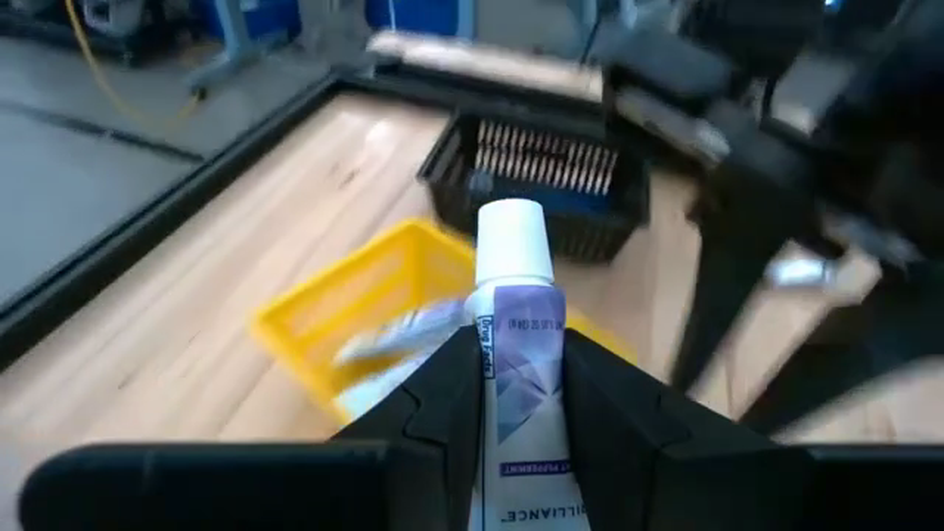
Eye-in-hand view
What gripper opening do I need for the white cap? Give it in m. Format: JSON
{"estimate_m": 0.015}
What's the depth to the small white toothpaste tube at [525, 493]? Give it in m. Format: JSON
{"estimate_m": 0.084}
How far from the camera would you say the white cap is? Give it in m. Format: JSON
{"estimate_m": 0.102}
